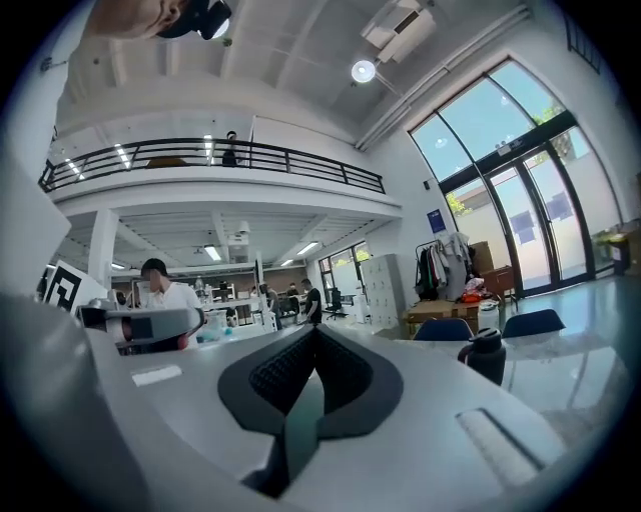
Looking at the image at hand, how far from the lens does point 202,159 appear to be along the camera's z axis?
187.5 cm

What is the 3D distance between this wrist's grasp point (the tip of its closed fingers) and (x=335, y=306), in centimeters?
559.1

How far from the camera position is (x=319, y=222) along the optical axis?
2.951m

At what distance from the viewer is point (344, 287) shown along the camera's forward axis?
5.439 metres

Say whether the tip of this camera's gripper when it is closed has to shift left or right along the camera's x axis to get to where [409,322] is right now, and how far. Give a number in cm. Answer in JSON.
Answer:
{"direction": "right", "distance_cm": 130.9}

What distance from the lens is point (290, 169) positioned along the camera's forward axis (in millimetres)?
2418

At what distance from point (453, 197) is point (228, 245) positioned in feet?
12.960

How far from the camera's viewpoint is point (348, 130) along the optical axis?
3448 millimetres

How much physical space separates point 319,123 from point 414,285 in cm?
435.4

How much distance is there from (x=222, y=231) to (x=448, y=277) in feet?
14.108

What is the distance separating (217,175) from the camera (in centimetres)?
148.5

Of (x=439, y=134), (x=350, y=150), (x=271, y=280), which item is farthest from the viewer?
(x=271, y=280)

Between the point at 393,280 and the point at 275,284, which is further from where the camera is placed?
the point at 275,284

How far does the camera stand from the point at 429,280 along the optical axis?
7.755 feet

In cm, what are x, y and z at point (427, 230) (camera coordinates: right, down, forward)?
(222.8, -43.7, 276.7)

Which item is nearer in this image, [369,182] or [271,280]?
[369,182]

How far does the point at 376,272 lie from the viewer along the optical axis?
353.0cm

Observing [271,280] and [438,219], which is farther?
[271,280]

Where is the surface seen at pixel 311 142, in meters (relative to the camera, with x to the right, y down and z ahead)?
(-0.175, -2.439, 2.973)

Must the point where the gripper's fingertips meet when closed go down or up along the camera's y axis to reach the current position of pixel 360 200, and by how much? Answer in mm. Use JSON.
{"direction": "up", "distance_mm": 973}

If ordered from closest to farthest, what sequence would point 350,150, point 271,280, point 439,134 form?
point 439,134 < point 350,150 < point 271,280

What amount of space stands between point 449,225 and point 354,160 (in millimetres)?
2660

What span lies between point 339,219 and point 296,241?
4.170ft

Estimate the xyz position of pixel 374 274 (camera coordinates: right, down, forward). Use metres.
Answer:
(1.326, 0.565, 3.579)

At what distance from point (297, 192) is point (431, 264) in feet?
8.324

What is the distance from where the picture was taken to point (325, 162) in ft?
9.457

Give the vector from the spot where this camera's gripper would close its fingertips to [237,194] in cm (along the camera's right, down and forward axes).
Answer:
(-97.4, -73.7, 152.7)
